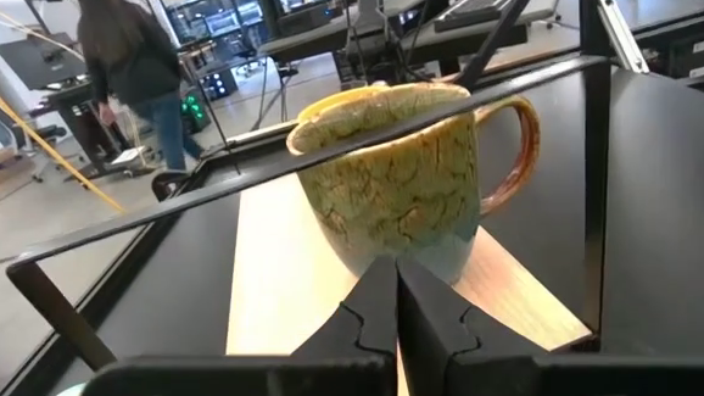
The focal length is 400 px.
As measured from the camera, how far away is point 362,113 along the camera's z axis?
10.26 inches

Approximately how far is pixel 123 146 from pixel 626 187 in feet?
17.133

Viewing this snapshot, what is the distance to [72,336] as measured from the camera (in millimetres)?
136

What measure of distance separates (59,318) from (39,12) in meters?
5.310

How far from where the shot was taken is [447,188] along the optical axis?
181 millimetres

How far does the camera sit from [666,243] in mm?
286

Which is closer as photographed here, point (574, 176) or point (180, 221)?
point (574, 176)

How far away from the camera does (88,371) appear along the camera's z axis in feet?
1.155

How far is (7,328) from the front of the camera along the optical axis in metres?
2.258

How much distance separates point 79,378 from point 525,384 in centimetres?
42.7

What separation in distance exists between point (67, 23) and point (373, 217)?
5.279 meters

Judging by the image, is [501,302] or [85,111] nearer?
[501,302]

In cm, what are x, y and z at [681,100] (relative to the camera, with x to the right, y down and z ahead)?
(39.5, -11.7, 46.3)

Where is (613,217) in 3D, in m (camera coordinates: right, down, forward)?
(0.221, 0.016, 0.327)

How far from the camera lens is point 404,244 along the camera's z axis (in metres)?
0.194

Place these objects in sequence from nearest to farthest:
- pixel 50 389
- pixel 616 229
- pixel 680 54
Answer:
pixel 616 229 < pixel 50 389 < pixel 680 54

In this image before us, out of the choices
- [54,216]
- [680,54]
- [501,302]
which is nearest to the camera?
[501,302]

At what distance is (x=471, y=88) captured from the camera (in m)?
0.712

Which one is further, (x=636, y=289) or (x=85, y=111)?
(x=85, y=111)

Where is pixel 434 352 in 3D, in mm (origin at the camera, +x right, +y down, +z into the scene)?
(14, 27, 68)

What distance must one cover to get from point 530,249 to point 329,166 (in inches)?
8.64

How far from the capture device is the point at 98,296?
44.4cm

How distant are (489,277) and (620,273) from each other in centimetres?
11.2
